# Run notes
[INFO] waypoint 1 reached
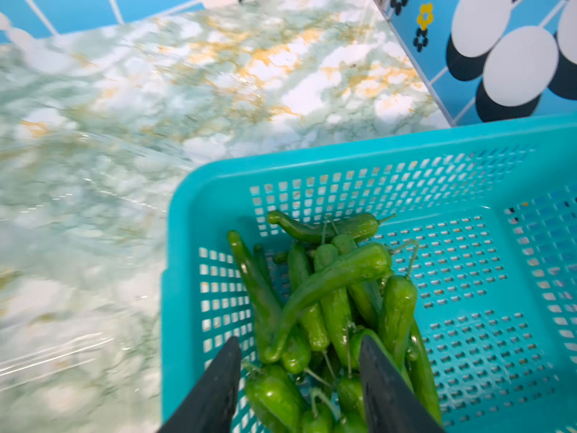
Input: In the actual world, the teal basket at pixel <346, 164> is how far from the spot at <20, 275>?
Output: About 308 millimetres.
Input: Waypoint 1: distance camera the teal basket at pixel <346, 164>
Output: About 171 millimetres.
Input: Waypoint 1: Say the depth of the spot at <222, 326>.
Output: About 165 millimetres.
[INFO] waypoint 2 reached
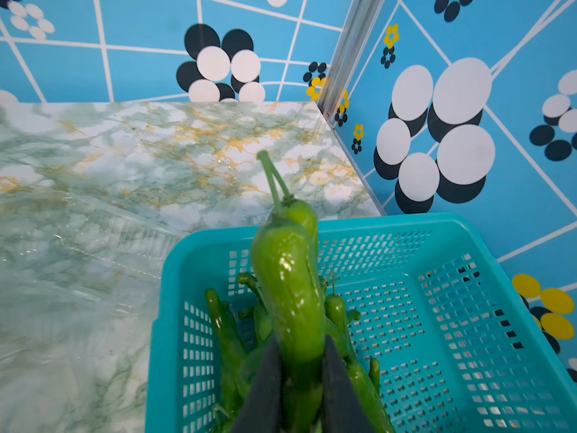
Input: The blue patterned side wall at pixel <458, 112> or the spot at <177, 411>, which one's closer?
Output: The spot at <177, 411>.
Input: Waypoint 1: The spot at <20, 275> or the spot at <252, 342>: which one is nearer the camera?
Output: The spot at <252, 342>.
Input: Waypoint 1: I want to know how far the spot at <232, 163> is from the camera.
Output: About 160 millimetres.
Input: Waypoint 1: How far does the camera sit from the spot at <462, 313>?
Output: About 238 millimetres.
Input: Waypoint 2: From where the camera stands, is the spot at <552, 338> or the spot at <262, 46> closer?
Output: The spot at <552, 338>.
